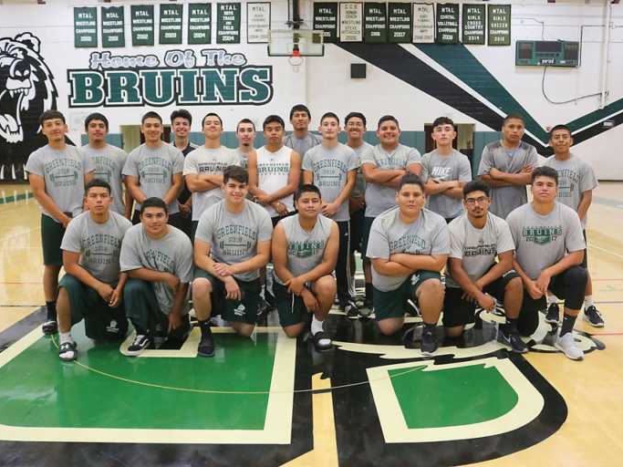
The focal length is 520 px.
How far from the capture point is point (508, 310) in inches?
143

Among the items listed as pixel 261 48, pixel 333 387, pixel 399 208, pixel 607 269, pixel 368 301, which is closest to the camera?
pixel 333 387

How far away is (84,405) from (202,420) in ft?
2.30

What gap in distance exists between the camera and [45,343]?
12.4 ft

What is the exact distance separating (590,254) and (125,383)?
586cm

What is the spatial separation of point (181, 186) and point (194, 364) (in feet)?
5.62

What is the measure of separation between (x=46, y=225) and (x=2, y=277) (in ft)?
6.61

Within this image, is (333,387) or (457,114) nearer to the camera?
(333,387)

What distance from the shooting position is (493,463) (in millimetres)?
2273

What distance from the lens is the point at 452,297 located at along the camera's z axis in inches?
147

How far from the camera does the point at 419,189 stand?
3.52 m

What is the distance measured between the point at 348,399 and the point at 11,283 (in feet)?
13.4

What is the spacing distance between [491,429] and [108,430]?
6.19ft

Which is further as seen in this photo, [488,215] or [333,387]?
[488,215]

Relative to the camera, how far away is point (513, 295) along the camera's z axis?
3.58 m

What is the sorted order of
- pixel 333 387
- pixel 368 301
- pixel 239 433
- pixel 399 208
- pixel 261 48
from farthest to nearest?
1. pixel 261 48
2. pixel 368 301
3. pixel 399 208
4. pixel 333 387
5. pixel 239 433

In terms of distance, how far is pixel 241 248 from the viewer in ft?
12.4

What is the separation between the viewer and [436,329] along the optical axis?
388 cm

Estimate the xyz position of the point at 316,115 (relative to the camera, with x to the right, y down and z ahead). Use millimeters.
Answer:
(146, -3075, 13625)

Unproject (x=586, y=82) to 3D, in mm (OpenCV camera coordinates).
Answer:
(7234, -3977, 13645)

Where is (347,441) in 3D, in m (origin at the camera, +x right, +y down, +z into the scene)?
(0.17, 0.98, 2.47)

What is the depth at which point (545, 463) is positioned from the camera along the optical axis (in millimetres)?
2259
